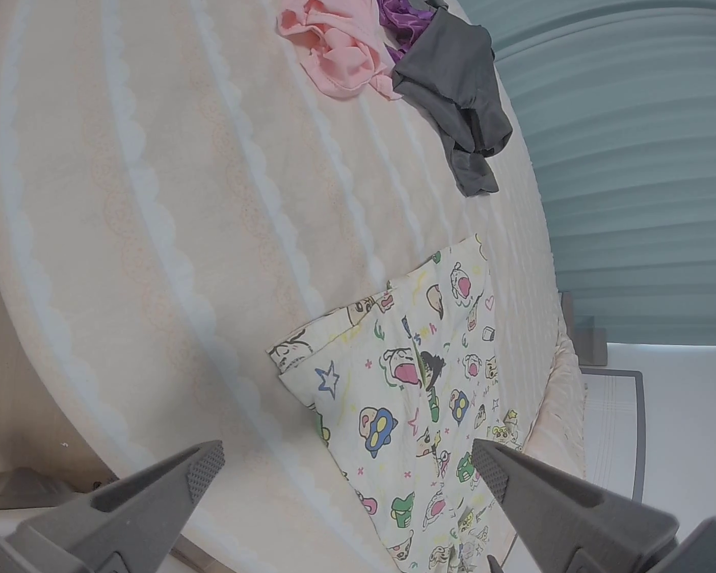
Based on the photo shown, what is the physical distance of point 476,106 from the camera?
36.7 centimetres

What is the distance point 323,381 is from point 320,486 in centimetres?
9.5

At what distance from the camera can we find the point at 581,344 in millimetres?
1272

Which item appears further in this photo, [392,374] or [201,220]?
[392,374]

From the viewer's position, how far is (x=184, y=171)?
0.139 metres

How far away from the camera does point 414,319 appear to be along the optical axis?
0.833 feet

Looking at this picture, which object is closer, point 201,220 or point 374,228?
point 201,220

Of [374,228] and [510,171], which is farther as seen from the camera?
[510,171]

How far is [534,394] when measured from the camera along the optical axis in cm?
67.3

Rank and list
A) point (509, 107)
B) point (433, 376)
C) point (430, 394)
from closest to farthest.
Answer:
point (433, 376), point (430, 394), point (509, 107)

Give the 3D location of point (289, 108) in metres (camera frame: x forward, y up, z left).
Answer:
(0.197, 0.150, 0.055)

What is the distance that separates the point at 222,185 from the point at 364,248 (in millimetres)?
127

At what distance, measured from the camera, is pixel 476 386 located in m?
0.374

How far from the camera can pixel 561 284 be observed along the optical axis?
4.616ft

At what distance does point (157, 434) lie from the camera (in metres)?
0.111

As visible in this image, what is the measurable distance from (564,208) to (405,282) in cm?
149.3

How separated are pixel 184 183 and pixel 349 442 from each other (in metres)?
0.221

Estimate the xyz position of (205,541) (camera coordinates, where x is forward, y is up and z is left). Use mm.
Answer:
(111, -168, 102)

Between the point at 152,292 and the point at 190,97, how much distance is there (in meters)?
0.136

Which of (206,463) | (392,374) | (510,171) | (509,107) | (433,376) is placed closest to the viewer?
(206,463)

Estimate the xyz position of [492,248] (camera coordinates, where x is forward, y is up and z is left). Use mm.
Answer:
(460, 73, -247)

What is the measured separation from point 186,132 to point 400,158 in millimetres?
225

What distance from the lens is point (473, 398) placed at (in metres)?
0.364
